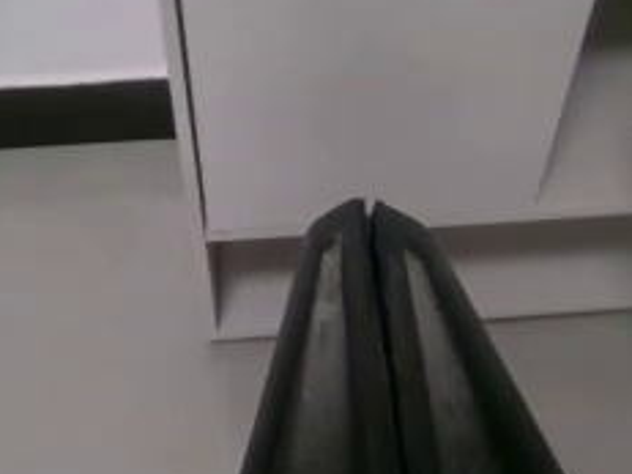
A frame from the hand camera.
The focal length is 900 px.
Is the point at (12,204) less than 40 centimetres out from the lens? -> no
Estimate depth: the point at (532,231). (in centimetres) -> 79.7 centimetres
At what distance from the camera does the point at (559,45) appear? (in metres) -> 0.598 metres
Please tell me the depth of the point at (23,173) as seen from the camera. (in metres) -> 0.899 metres
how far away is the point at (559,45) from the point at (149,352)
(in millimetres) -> 435 millimetres
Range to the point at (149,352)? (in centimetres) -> 79.5 centimetres
